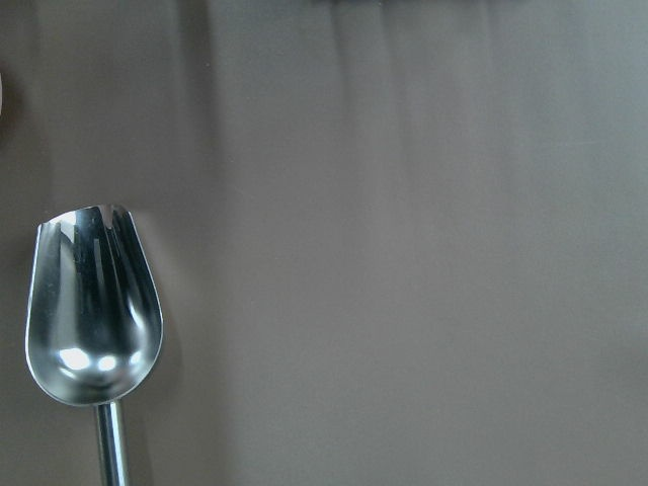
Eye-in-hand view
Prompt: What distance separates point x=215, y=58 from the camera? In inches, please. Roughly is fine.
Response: 15

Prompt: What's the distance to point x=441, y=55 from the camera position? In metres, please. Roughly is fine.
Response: 0.39

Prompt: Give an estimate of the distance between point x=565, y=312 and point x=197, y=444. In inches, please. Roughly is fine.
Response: 13

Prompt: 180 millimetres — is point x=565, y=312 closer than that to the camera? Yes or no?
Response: no

